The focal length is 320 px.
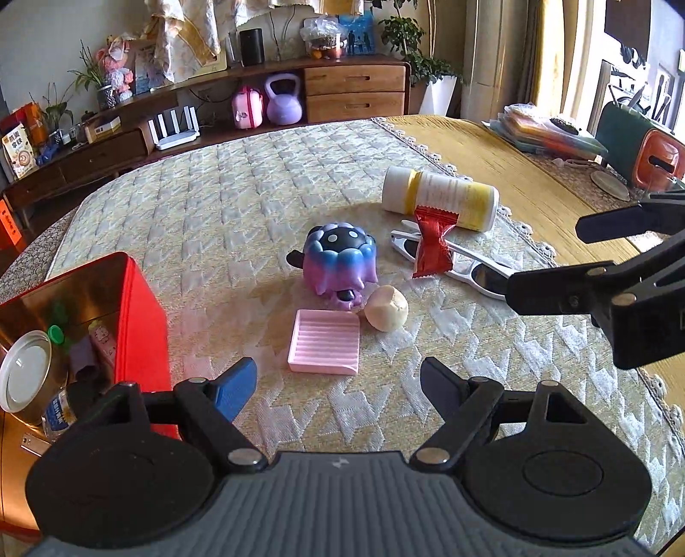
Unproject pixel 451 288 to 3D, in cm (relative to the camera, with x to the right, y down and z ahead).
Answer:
(8.6, 0.3, 23.4)

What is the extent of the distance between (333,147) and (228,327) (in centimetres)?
31.7

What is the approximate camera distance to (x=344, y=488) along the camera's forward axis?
0.050m

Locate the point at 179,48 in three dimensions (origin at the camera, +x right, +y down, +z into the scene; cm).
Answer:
(-80.8, -119.8, 113.5)

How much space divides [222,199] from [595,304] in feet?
1.151

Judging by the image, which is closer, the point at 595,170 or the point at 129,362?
the point at 129,362

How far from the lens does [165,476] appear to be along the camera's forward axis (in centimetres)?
4.7

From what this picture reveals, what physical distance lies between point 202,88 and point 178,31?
16.13 inches

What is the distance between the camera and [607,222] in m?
0.145

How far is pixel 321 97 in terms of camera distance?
52.58 inches

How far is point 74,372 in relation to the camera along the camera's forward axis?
161 mm

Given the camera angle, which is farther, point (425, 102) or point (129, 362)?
point (425, 102)

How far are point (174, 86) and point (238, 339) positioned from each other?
5.299 feet

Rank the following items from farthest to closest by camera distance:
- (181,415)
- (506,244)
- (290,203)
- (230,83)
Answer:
(230,83) → (290,203) → (506,244) → (181,415)

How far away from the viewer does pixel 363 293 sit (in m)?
0.228

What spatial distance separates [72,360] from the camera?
16.8cm

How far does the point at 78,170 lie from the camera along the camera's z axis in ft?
3.991
